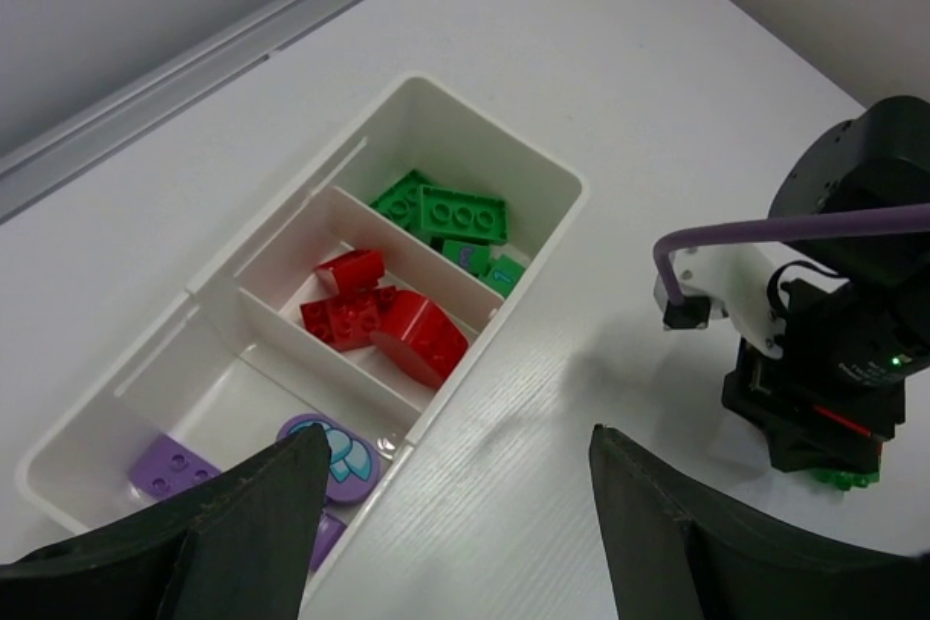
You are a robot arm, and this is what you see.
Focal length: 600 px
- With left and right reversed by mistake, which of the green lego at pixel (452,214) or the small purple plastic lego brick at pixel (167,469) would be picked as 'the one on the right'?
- The small purple plastic lego brick
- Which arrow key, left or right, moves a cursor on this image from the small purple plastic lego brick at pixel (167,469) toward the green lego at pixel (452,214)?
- Right
